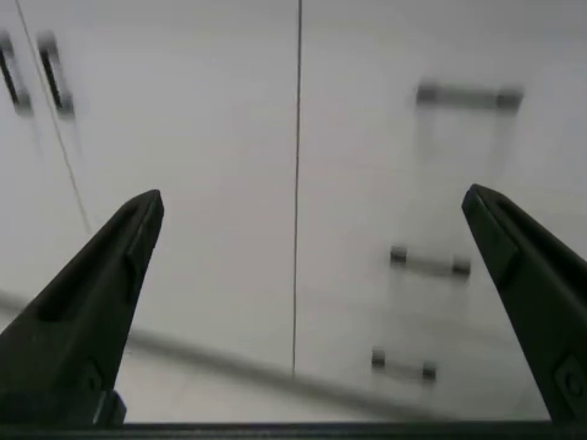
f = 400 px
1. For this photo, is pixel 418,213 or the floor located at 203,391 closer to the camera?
pixel 418,213
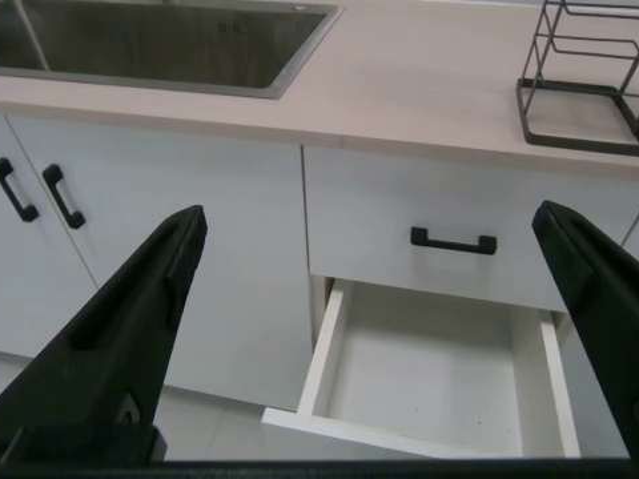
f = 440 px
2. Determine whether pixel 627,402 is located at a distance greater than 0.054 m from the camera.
yes
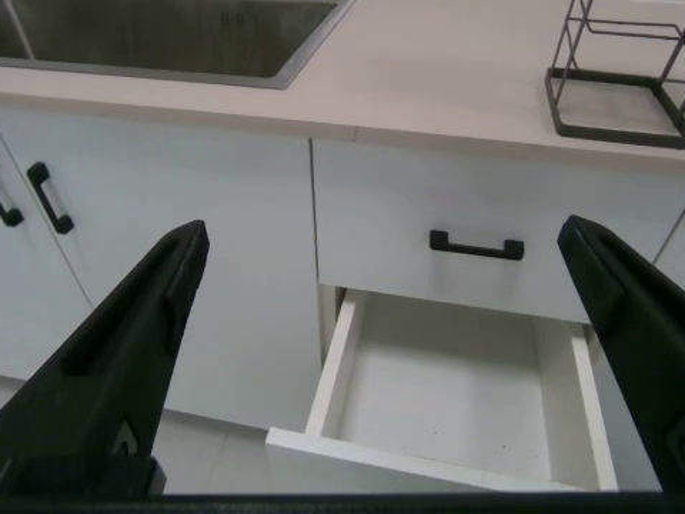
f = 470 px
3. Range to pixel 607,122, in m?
0.448 m
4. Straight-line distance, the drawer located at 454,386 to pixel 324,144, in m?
0.430 m
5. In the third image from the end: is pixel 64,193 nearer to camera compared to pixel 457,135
no
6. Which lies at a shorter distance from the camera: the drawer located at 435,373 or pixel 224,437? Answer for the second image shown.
the drawer located at 435,373
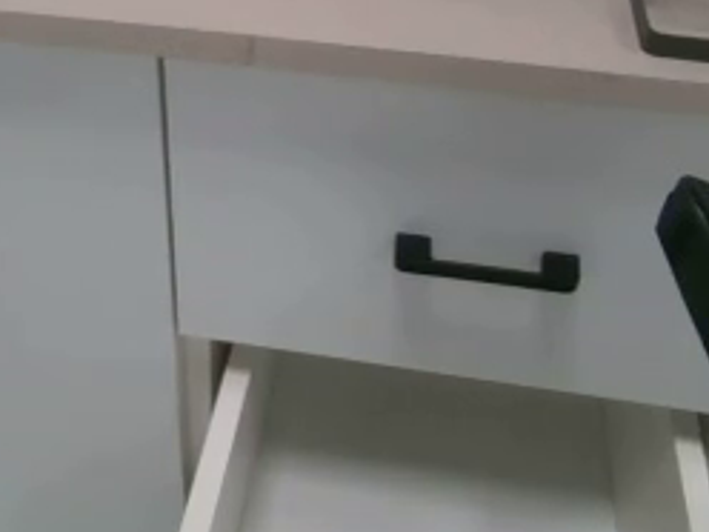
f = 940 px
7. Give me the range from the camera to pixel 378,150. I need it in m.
0.512 m
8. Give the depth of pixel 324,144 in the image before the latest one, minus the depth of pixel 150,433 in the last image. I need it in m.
-0.205 m
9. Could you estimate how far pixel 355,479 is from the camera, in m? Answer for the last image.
0.759 m
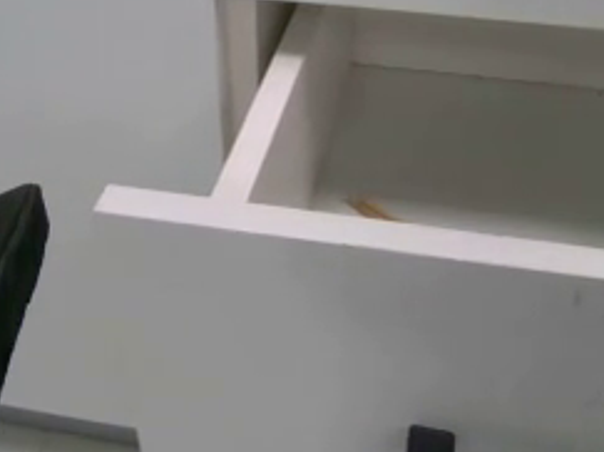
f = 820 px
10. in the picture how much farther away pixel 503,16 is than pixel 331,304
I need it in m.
0.130 m
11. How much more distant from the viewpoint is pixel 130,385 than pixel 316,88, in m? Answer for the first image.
0.342 m
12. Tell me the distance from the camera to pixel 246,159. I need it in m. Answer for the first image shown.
0.546 m
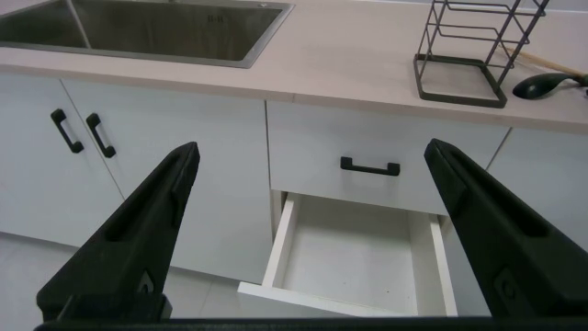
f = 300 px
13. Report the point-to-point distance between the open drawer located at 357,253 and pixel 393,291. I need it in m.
0.115 m
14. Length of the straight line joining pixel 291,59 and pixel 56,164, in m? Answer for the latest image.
0.623 m
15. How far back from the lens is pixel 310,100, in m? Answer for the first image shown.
0.485 m
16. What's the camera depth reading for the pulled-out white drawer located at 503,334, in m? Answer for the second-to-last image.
0.305 m
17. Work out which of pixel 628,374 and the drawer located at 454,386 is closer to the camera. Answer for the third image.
pixel 628,374
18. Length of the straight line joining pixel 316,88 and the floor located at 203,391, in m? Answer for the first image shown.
0.646 m
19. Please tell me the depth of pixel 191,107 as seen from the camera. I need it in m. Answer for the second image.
0.515 m
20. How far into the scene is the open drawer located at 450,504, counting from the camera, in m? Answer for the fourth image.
0.753 m
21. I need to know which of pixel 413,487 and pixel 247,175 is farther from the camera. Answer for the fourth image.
pixel 413,487
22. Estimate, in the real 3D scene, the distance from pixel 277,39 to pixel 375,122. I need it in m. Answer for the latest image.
0.300 m
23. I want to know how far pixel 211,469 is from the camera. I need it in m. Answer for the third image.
0.949 m
